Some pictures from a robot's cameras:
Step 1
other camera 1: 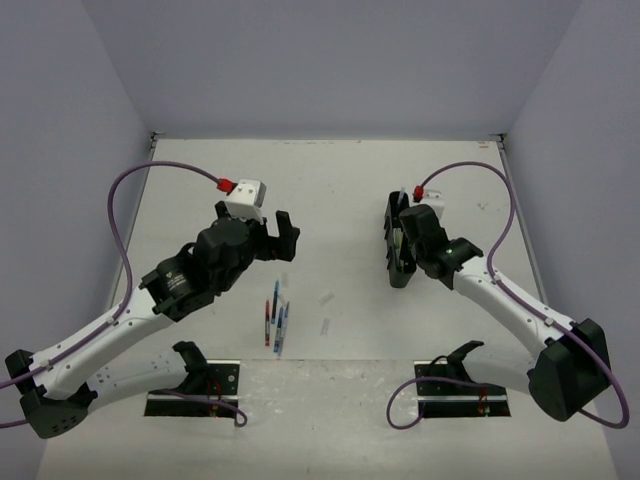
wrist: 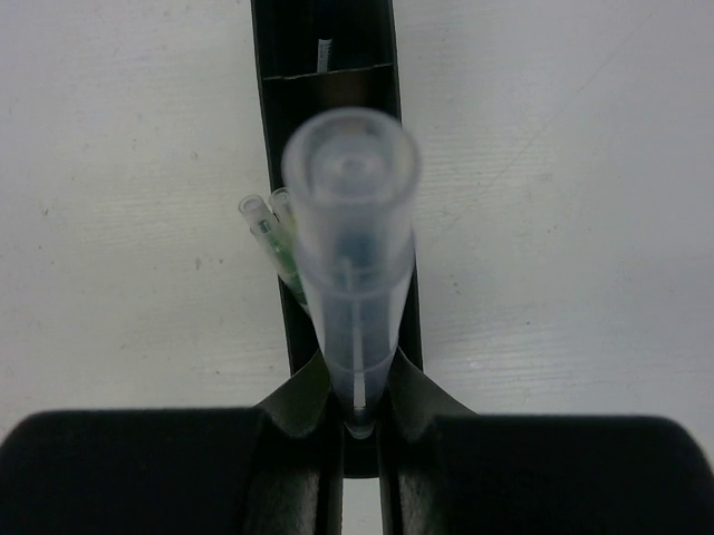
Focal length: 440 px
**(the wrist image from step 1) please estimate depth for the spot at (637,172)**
approximately 252 mm

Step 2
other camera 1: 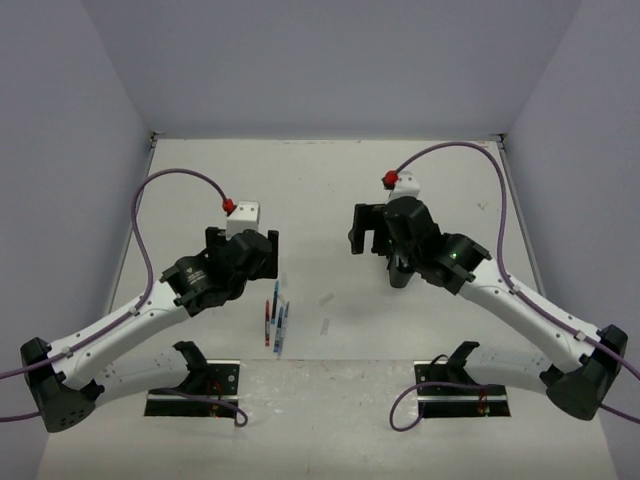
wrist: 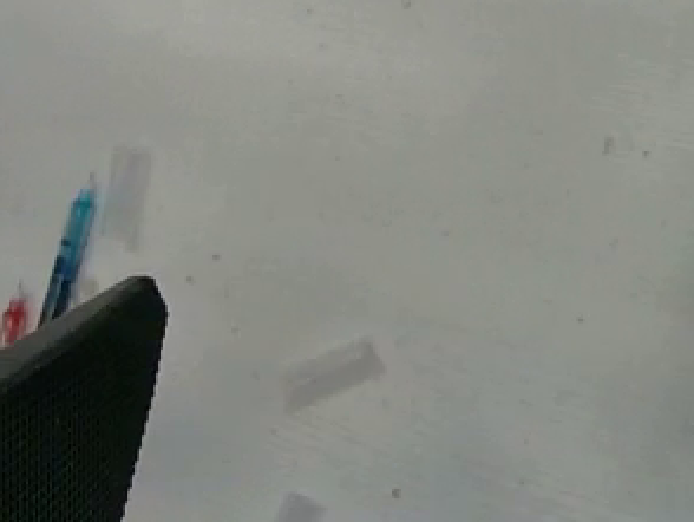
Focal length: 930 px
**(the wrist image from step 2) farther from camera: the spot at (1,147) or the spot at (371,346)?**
the spot at (1,147)

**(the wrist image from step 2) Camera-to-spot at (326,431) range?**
approximately 389 mm

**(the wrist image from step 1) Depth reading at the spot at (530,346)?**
approximately 261 mm

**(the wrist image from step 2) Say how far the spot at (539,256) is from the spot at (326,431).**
approximately 112 mm

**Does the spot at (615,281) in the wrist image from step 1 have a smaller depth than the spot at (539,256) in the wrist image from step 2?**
yes

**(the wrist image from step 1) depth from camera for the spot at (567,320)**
approximately 259 mm

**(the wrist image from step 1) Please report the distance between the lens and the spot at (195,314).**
approximately 270 mm

